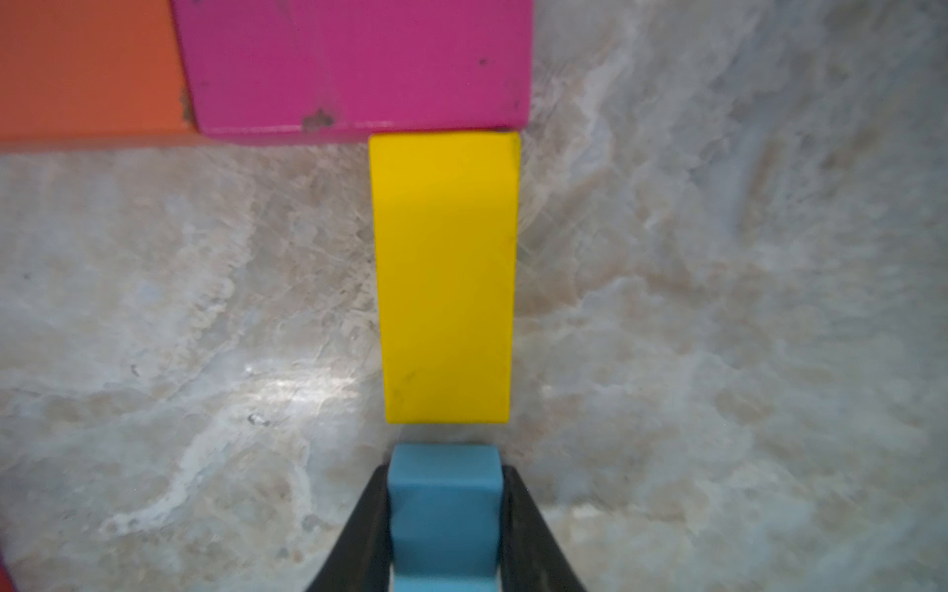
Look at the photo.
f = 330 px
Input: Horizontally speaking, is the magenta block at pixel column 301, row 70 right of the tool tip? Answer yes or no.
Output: No
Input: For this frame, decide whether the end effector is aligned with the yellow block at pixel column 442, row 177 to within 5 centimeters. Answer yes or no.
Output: No
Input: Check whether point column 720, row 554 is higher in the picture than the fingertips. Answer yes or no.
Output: No.
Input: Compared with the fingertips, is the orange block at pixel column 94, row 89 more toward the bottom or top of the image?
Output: The orange block at pixel column 94, row 89 is closer to the top edge than the fingertips.
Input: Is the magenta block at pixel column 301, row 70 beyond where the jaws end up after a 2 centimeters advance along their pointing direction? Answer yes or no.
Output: No
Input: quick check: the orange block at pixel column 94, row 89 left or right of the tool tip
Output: Left.
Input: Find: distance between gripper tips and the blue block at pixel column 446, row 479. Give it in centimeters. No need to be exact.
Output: About 2 centimeters.
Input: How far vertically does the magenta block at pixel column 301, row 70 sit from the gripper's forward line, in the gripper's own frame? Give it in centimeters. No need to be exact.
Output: Around 10 centimeters up, I think.
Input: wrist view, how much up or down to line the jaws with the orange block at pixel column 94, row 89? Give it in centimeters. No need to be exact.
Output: Around 9 centimeters up, I think.
